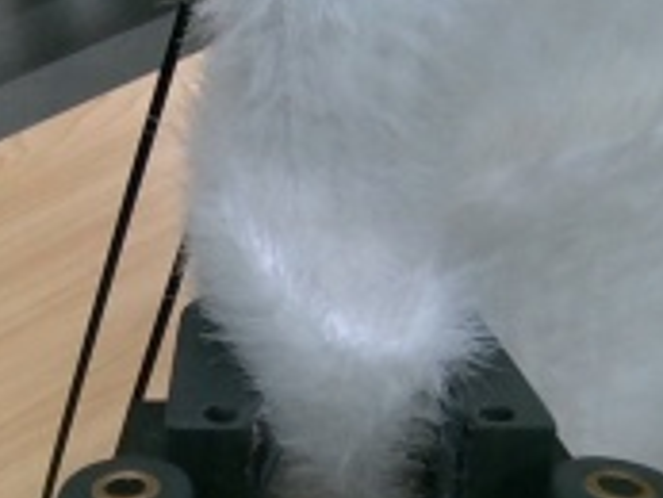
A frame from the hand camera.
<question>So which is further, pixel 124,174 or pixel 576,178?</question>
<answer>Pixel 124,174.</answer>
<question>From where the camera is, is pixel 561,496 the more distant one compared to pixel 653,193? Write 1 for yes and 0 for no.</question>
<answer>0</answer>
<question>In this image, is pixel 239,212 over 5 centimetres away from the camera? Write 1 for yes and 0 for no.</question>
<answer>1</answer>
